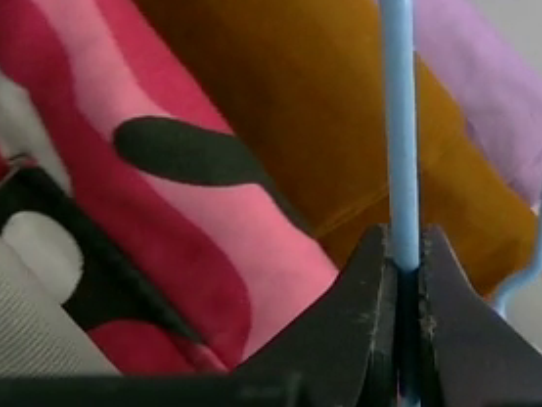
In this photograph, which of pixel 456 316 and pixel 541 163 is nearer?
pixel 456 316

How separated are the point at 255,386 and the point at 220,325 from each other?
176mm

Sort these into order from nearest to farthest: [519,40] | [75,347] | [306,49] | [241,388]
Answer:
1. [241,388]
2. [75,347]
3. [306,49]
4. [519,40]

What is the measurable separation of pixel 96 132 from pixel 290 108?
73 millimetres

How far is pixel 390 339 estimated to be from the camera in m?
0.090

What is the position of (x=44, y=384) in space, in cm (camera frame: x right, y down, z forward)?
(-1.0, 0.8, 3.7)

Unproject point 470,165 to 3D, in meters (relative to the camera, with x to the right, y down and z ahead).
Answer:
(0.068, -0.013, 0.254)

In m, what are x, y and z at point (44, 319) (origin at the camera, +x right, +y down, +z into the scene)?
(-0.040, 0.021, 0.149)

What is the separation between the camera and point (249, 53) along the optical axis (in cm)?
24.3

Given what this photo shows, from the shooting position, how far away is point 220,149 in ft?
0.666

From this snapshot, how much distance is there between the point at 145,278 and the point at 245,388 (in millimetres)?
177

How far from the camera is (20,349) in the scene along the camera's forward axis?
147mm

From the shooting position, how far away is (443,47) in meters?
0.287

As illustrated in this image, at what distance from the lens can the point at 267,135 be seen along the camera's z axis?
255mm

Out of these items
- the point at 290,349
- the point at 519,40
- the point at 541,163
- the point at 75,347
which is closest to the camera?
the point at 290,349

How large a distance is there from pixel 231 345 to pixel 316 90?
0.273 ft

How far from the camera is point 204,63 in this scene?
0.819 ft

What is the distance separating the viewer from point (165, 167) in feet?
0.650

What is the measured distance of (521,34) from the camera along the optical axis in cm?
57.3

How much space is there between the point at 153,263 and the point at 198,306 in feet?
0.054

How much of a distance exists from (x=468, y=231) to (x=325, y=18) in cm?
8.7

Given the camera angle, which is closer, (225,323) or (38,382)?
(38,382)

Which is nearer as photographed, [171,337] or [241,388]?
[241,388]
